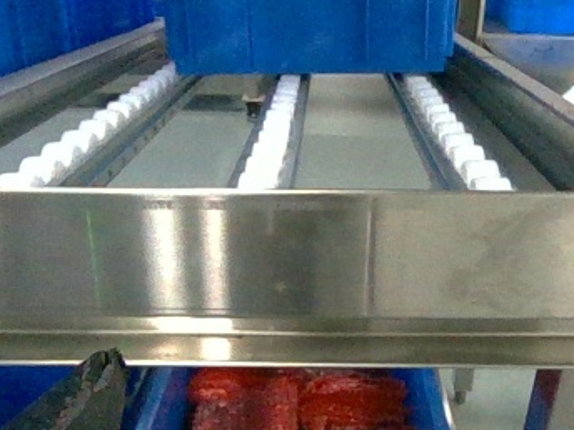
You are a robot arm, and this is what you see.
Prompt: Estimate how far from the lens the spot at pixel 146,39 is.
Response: 972 mm

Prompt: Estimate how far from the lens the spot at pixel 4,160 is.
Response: 536 mm

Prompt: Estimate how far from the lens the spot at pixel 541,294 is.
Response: 321 mm

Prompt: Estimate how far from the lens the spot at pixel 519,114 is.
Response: 567 mm

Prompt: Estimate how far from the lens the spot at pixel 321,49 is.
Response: 765 mm

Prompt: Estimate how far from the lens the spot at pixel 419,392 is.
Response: 824 mm

